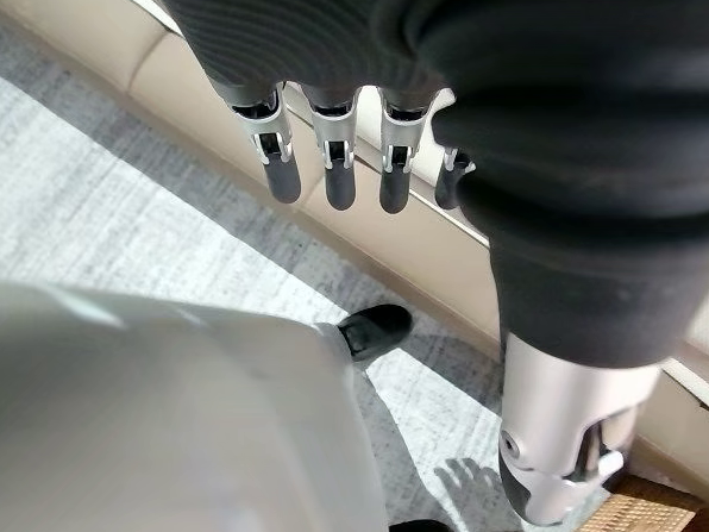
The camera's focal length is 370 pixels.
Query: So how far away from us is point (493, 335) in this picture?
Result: 0.399 metres.
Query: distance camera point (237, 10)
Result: 0.073 metres.
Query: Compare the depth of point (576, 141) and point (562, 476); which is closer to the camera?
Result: Point (576, 141).
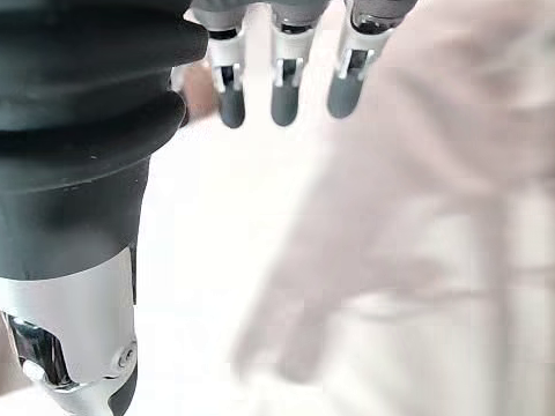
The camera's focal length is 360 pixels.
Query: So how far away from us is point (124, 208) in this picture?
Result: 0.069 metres.
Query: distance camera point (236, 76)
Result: 0.193 metres.
